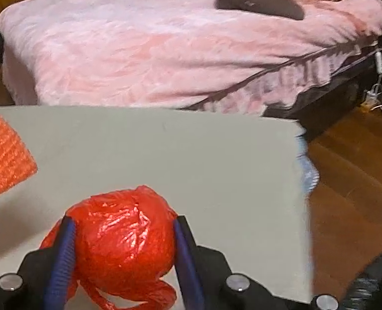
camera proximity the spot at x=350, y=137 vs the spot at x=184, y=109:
the spot at x=184, y=109
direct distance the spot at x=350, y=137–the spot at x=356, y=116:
8.7 inches
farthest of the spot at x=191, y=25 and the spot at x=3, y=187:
the spot at x=191, y=25
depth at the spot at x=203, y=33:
30.0 inches
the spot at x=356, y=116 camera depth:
54.9 inches
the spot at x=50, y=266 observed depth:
3.1 inches
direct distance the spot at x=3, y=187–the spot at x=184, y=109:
21.3 inches
